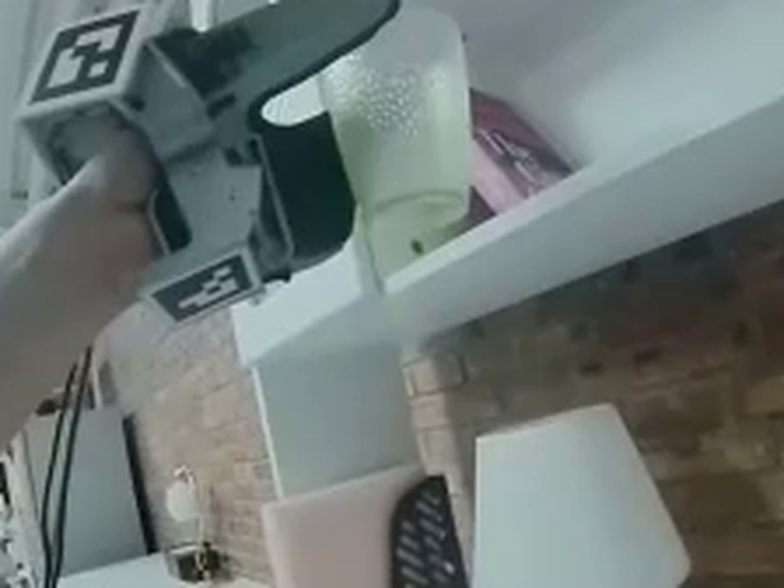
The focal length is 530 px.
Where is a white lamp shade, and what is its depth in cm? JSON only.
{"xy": [579, 544], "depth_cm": 41.4}
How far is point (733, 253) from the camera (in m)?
0.492
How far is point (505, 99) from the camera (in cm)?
60.1
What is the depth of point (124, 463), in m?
2.479
